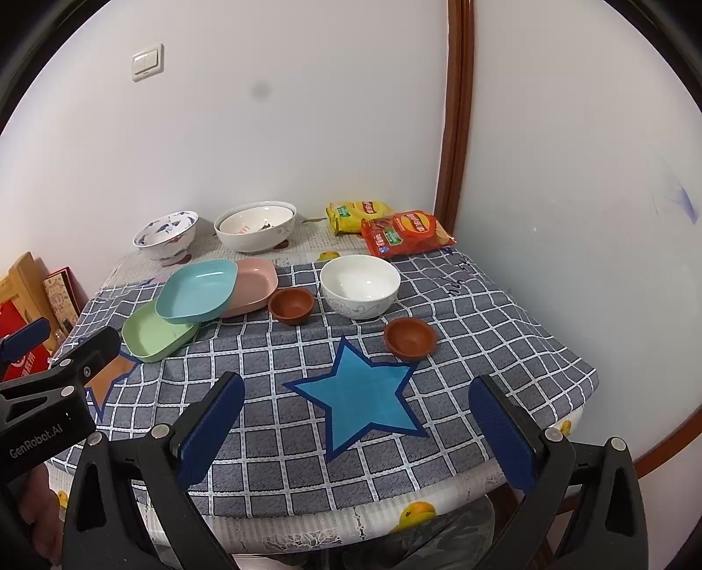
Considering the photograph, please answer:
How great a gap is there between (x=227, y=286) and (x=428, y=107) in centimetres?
68.4

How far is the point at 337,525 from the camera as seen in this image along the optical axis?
7.64 inches

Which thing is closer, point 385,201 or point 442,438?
point 442,438

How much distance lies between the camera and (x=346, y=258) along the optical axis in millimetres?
452

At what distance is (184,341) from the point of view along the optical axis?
34.4 centimetres

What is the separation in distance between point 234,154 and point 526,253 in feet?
2.430

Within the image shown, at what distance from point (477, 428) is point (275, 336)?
0.951 ft

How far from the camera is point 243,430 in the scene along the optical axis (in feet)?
0.875

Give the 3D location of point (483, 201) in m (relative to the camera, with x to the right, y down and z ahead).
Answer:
(0.338, -0.261, 0.631)

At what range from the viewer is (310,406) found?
0.982 feet

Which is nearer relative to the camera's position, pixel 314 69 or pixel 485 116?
pixel 314 69

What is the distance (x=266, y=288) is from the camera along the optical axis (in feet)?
1.517

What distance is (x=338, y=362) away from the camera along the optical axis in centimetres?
35.3

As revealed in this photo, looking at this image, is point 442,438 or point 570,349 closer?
point 442,438

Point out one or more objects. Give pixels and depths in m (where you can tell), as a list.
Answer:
- blue-patterned bowl [166,235]
- blue plate [198,290]: 0.407 m
- large white bowl [255,230]
- green plate [156,336]: 0.360 m
- pink plate [255,285]: 0.469 m

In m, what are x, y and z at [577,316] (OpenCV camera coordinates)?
(0.438, 0.036, 0.405)

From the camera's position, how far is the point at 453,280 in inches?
19.45

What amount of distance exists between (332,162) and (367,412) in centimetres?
60.5
